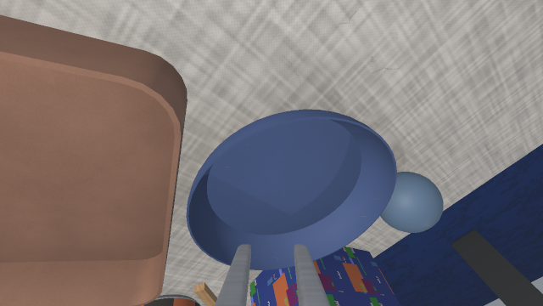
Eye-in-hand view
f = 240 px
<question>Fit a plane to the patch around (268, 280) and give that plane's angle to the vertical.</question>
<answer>0°</answer>
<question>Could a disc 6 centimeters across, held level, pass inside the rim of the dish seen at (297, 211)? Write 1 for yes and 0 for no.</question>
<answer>1</answer>
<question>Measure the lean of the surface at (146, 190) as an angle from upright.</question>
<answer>90°</answer>
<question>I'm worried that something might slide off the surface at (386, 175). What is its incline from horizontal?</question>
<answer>79°</answer>
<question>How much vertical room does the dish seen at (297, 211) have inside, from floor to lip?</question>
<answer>2 centimeters</answer>
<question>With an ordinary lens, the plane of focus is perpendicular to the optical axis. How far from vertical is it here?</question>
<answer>52°</answer>
